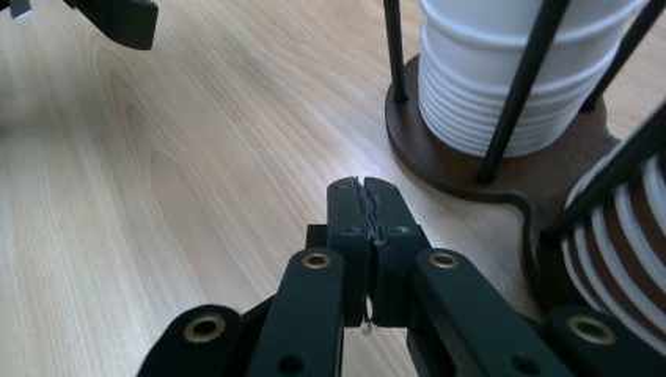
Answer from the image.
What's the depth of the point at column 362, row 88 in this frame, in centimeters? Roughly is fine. 22cm.
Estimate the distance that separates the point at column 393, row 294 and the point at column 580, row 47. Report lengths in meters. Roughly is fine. 0.10m.
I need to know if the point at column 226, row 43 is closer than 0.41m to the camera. Yes.
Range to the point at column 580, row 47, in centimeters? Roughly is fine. 11cm.
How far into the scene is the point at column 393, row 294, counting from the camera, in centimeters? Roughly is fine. 7cm.
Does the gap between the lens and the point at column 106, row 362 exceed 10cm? Yes.
